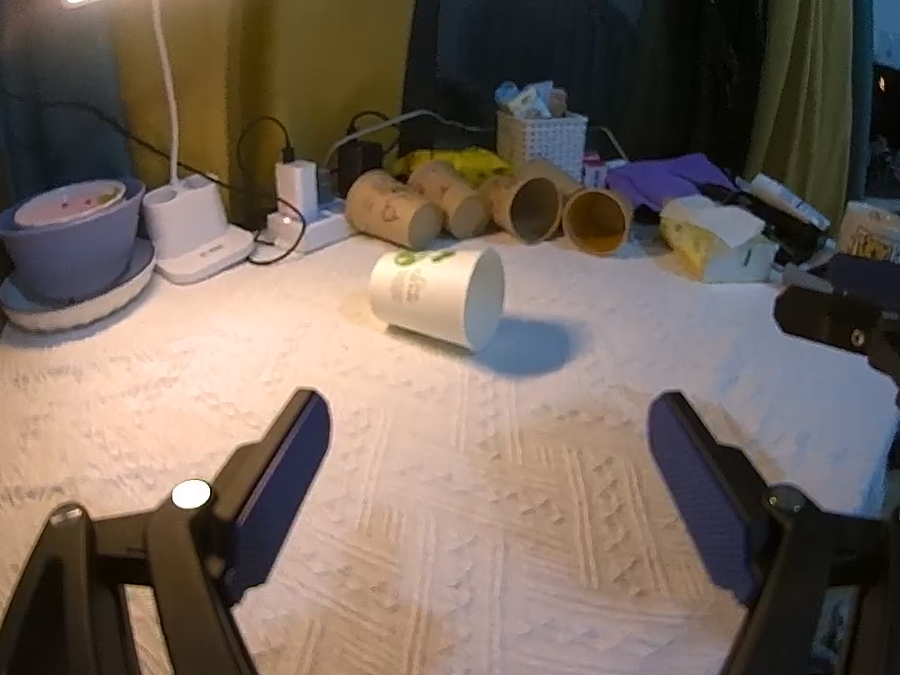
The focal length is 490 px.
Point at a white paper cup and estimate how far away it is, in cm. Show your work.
Location: (442, 293)
Edges: (436, 251), (436, 338)
Size in the image = 338 - 251 = 87 px
Real size ≈ 5.9 cm
Distance from the camera = focal length * real size / size in the image = 490 * 5.9 / 87 = 33.2 cm
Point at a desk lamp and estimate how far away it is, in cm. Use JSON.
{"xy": [195, 240], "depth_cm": 42.5}
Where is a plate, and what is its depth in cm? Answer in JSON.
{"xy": [98, 304], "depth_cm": 30.6}
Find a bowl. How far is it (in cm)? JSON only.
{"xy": [72, 262], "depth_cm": 29.3}
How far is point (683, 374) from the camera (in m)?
0.321
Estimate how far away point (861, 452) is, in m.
0.235
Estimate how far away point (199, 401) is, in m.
0.259
